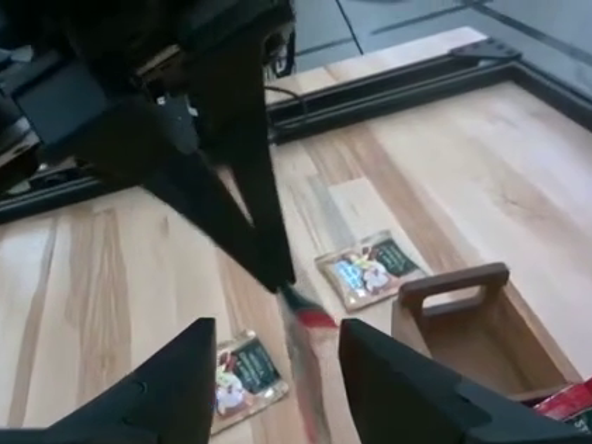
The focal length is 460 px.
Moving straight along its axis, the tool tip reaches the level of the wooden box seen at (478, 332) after 0.184 m.
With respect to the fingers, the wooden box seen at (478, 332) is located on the right.
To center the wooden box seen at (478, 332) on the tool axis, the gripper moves 0.159 m to the right and 0.106 m down.
